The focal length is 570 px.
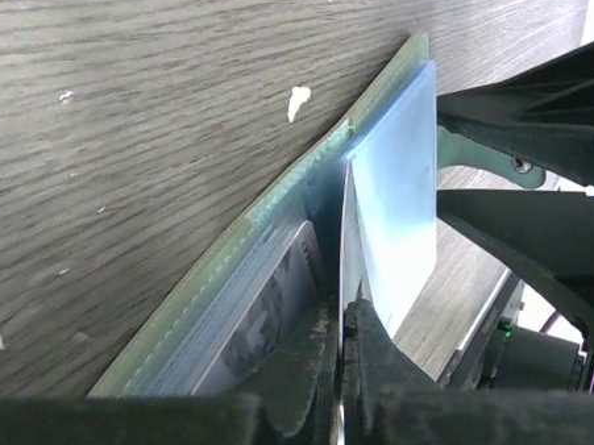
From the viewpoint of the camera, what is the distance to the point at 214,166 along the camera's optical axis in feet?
0.39

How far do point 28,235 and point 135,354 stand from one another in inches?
1.32

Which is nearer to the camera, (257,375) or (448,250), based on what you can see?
(257,375)

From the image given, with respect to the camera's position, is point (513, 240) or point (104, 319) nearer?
point (104, 319)

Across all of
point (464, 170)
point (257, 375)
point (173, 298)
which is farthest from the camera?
point (464, 170)

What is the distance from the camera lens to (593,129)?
14.9cm

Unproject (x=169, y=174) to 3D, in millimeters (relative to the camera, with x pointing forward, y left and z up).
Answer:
(108, 23, 9)

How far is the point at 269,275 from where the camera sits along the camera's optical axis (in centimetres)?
13.4

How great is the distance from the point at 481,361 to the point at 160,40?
34.6cm

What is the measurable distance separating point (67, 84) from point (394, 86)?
0.11 m

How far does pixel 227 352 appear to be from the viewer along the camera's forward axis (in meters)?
0.12

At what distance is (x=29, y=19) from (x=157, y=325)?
0.06m

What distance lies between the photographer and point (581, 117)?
0.17 metres

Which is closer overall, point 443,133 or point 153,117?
point 153,117

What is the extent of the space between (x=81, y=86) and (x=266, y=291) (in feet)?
0.21

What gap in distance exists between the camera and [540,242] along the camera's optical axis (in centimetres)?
20.0

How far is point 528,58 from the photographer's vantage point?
351mm

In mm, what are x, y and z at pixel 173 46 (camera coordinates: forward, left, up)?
(102, 21, 31)

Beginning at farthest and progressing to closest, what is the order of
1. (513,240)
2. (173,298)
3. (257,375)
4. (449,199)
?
(449,199) → (513,240) → (173,298) → (257,375)

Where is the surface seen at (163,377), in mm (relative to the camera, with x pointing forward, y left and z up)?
(112, 26, -30)

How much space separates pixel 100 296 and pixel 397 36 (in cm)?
12.4

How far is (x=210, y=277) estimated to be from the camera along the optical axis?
4.80 inches

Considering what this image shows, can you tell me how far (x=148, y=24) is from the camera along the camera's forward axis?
0.10m
